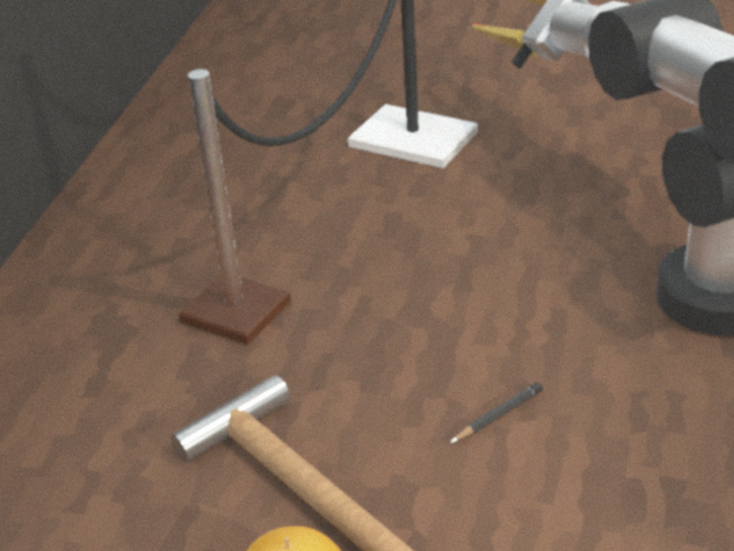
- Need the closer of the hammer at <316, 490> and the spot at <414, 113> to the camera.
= hammer at <316, 490>
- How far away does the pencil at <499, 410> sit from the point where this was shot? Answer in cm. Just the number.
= 103.4
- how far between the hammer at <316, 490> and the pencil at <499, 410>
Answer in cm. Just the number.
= 18.6
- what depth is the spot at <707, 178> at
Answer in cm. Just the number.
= 103.0
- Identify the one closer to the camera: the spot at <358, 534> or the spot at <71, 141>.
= spot at <358, 534>
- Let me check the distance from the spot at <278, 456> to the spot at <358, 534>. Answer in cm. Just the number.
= 10.7
